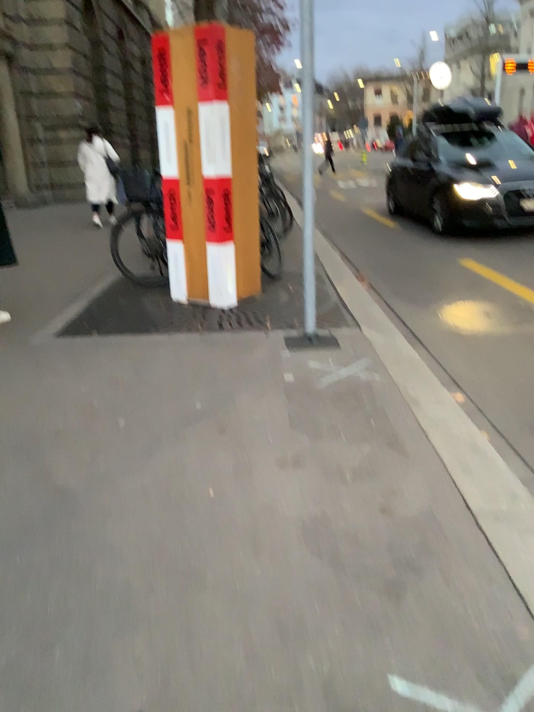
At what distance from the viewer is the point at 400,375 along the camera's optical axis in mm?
3254

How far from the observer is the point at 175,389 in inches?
121

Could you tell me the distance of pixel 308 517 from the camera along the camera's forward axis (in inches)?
77.9

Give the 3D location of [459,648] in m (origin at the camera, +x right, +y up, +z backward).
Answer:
(0.47, -0.74, -1.45)

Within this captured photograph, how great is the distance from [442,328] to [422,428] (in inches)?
72.4

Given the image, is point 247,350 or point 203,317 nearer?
point 247,350

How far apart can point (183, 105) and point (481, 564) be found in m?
3.75

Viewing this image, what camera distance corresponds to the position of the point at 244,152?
457 cm

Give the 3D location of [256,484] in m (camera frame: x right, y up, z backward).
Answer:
(-0.04, -0.50, -2.18)

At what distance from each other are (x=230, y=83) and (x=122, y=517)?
3493mm

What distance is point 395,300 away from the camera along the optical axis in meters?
4.89

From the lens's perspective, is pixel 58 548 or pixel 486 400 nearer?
pixel 58 548

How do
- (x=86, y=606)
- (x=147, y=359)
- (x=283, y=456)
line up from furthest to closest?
(x=147, y=359) → (x=283, y=456) → (x=86, y=606)

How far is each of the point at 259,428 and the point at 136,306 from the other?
8.20 feet

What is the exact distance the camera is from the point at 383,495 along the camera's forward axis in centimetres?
210

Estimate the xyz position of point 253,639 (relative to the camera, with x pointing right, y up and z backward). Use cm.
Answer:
(-3, -73, -149)

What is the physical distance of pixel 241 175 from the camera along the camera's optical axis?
461 cm

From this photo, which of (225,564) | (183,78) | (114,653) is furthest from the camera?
(183,78)

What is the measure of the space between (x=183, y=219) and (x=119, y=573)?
3.31 metres

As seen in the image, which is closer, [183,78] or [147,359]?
[147,359]

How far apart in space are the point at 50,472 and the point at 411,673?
1505 millimetres

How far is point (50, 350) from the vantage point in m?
3.79

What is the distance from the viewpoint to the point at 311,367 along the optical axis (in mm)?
3357
